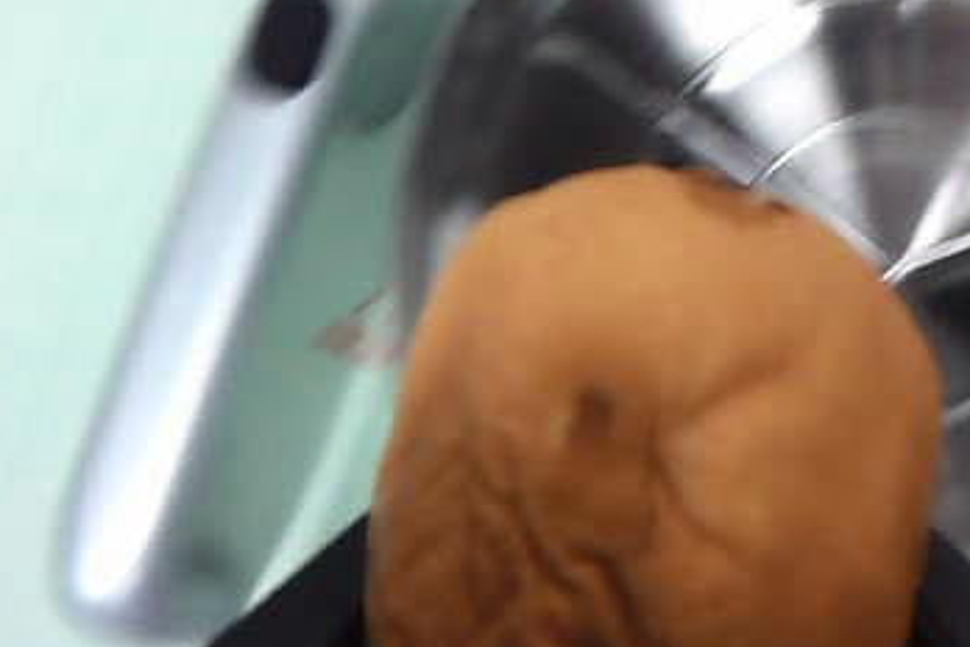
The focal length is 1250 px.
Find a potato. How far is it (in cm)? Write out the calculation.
Location: (650, 545)
Opposite edges: (370, 531), (925, 546)
Span in the image = sqrt((925 - 370)^2 + (546 - 531)^2) = 555 px
Real span: about 4.2 cm
Depth = focal length * real span / span in the image = 1250 * 4.2 / 555 = 9.5 cm
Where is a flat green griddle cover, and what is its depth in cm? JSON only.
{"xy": [37, 71], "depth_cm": 27.7}
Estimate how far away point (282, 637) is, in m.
0.093
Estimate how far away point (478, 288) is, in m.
0.097
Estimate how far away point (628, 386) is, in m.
0.091
